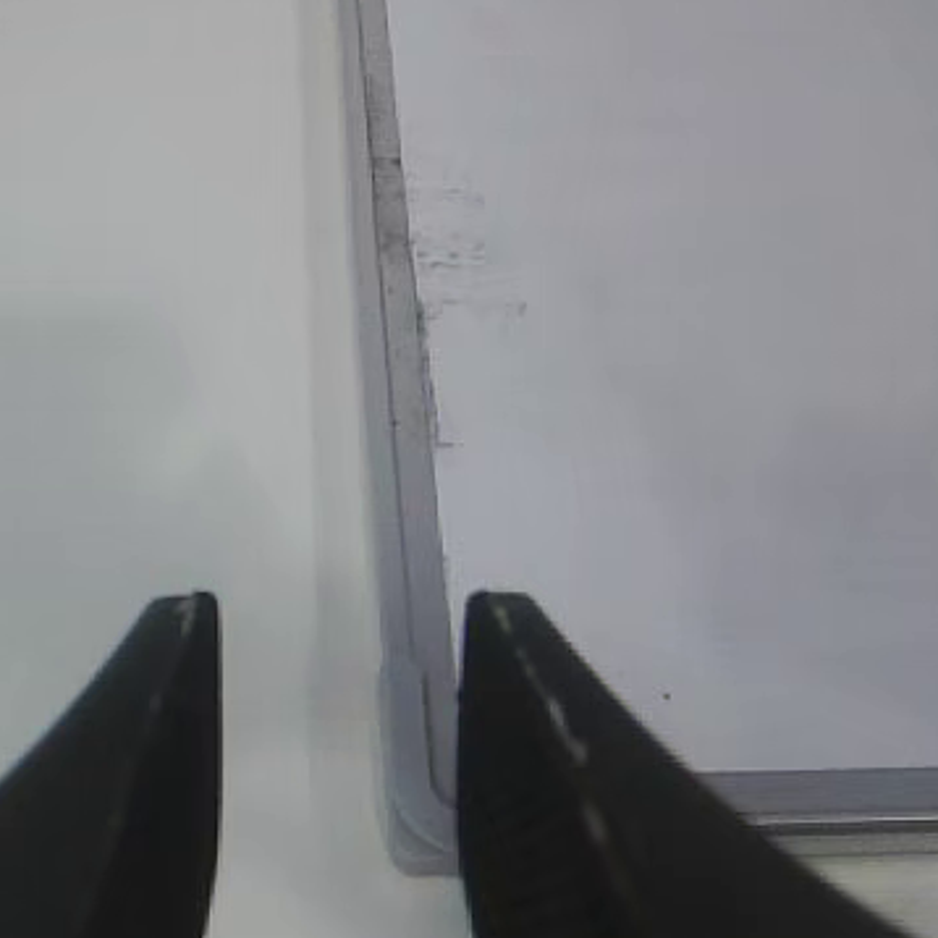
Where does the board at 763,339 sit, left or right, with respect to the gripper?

right

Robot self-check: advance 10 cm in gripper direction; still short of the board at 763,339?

yes

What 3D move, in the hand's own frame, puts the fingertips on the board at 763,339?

13.3 cm right, 6.4 cm down, 27.3 cm forward

